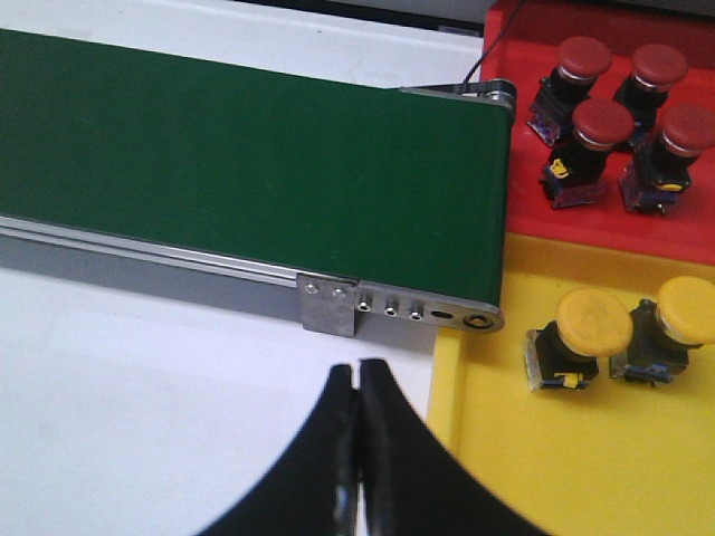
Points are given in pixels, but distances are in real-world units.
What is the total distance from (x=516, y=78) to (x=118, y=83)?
1.056 ft

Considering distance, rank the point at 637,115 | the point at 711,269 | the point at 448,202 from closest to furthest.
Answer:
the point at 448,202
the point at 711,269
the point at 637,115

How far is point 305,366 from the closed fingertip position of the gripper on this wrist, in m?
0.233

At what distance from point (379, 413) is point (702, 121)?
0.357m

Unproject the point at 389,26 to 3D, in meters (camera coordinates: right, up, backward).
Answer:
(0.033, 0.215, -0.519)

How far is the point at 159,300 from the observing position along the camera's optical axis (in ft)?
1.197

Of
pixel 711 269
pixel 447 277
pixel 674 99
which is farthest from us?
pixel 674 99

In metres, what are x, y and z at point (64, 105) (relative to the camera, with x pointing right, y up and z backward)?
(-0.187, 0.096, -0.357)

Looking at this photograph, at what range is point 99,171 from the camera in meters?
0.330

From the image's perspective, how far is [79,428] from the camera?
320mm

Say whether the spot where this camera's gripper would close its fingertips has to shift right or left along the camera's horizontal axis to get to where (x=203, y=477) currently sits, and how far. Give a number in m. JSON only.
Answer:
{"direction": "left", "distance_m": 0.087}

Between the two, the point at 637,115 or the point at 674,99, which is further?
the point at 674,99

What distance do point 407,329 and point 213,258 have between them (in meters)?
0.133

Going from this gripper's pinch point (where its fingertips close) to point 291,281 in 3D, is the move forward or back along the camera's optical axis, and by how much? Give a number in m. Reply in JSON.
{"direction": "forward", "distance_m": 0.190}

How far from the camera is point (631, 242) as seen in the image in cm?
35.8

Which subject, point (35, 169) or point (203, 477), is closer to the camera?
point (203, 477)

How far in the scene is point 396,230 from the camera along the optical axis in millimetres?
314

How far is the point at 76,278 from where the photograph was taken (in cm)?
37.2

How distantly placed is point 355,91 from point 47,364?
0.857 feet

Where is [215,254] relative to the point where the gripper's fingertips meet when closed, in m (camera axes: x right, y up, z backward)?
(-0.080, 0.033, -0.187)

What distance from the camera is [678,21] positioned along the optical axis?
0.466 meters

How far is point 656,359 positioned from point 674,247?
0.288 feet

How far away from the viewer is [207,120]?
35.4 centimetres

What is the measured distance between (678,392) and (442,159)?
202 mm

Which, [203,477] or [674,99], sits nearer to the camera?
[203,477]

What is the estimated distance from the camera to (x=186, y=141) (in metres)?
0.344

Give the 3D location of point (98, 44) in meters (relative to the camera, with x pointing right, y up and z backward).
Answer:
(-0.178, 0.147, -0.387)
